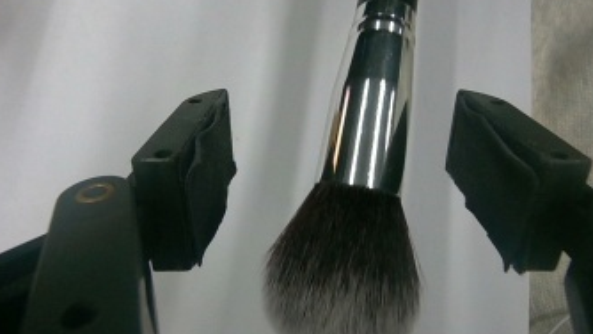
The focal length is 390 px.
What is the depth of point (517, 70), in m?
0.200
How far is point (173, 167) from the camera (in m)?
0.073
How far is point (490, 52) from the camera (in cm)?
20.2
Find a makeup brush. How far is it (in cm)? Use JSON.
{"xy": [359, 267], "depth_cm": 7.8}
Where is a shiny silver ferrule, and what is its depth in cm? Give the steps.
Position in the image: (368, 132)
Edge pixels: (335, 86), (409, 98)
Apparent size = √((409 − 335)² + (98 − 86)²) = 75 px
True size ≈ 1.9 cm
Depth = focal length × true size ÷ apparent size = 390 × 1.9 ÷ 75 = 9.9 cm
